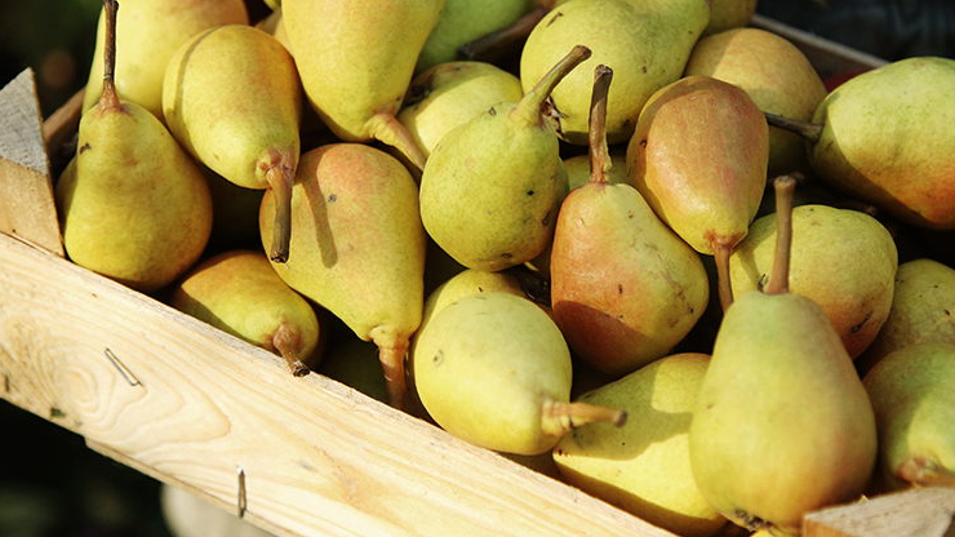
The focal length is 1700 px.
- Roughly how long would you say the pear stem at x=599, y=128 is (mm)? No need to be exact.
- Around 42 mm
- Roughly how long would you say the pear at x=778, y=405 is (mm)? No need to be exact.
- Around 110 mm
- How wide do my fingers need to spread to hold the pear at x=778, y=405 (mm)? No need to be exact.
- Around 54 mm
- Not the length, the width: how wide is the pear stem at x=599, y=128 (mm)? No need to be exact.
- Around 5 mm
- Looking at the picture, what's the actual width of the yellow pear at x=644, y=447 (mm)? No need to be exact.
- Around 52 mm
